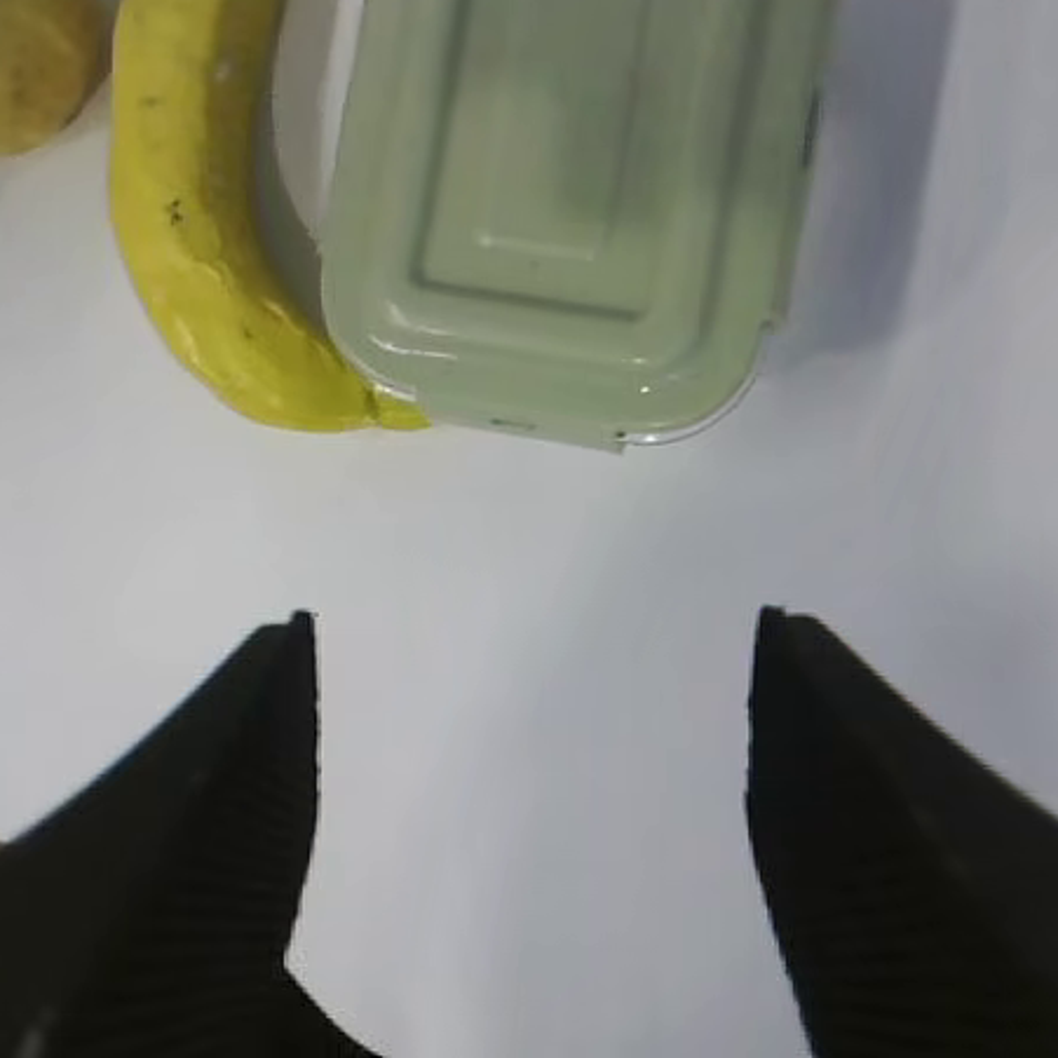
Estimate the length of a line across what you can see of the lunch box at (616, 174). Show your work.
Actual size ≈ 10.6 cm
Edges: (338, 132), (805, 204)
Apparent size = √((805 − 338)² + (204 − 132)²) = 473 px
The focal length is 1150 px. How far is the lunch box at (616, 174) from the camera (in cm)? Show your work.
Distance = focal length × actual size / apparent size = 1150 × 10.6 / 473 = 25.8 cm
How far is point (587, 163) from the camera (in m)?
0.249
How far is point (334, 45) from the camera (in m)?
0.328
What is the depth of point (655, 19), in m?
0.248
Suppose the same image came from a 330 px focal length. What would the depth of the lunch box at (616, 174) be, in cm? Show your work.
Distance = focal length × actual size / apparent size = 330 × 10.6 / 473 = 7.4 cm
